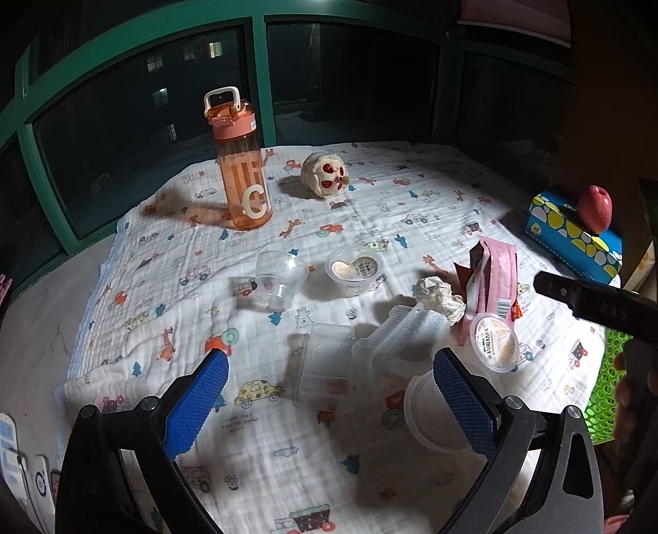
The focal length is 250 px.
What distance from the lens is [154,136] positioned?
40.9cm

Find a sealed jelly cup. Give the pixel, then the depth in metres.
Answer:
(356, 269), 0.312 metres

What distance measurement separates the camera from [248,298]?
1.006 ft

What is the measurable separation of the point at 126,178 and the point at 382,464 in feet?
2.362

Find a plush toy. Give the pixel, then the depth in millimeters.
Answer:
[325, 175], 427 millimeters

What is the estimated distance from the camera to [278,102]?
1.616 ft

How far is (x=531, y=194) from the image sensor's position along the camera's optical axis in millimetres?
528

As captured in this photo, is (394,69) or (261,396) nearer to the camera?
(261,396)

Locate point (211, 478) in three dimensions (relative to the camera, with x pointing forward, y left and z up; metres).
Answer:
(0.157, 0.106, -0.180)

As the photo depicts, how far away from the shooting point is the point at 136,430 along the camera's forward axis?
0.050 metres

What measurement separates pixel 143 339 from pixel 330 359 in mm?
244

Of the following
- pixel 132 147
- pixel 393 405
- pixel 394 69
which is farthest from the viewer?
pixel 394 69

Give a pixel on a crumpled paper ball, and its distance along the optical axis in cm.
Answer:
(440, 298), 22.9 cm

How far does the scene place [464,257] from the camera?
346 mm

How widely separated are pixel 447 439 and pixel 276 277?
0.236 metres

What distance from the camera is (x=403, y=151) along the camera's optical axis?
64.6cm

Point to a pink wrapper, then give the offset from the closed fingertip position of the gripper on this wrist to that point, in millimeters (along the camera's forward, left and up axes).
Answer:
(496, 279), offset (110, -189, 34)

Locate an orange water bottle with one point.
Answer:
(243,173)

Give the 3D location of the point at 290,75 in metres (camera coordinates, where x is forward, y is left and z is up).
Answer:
(0.454, 0.090, 0.486)

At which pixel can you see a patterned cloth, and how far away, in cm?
(173, 288), 32.2 cm

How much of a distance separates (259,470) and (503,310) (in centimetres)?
29.9

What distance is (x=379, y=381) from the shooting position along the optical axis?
0.227 meters
